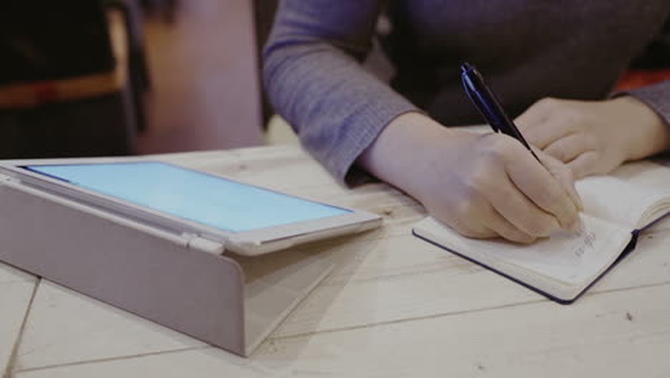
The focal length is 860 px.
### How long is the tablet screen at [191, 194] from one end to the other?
The longest side of the tablet screen at [191, 194] is approximately 219 mm.

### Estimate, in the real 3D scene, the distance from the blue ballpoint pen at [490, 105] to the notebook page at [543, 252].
The notebook page at [543, 252] lies at a distance from the blue ballpoint pen at [490, 105] of about 110 mm.

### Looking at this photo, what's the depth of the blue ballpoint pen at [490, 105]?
Along the camera's viewing axis, the blue ballpoint pen at [490, 105] is 608 mm out.

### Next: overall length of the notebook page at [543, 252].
The true length of the notebook page at [543, 252], not its pixel size, is 140 mm.

